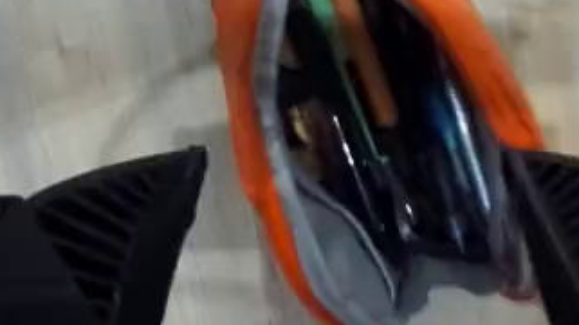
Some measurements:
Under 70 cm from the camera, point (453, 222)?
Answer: yes
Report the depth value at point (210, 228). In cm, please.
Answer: Approximately 34.0 cm.
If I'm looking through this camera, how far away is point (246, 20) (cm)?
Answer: Estimated at 21.9 cm.
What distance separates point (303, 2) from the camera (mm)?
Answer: That's 262 mm.
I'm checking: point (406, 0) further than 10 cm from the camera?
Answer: yes
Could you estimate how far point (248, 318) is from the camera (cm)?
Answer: Approximately 35.2 cm.
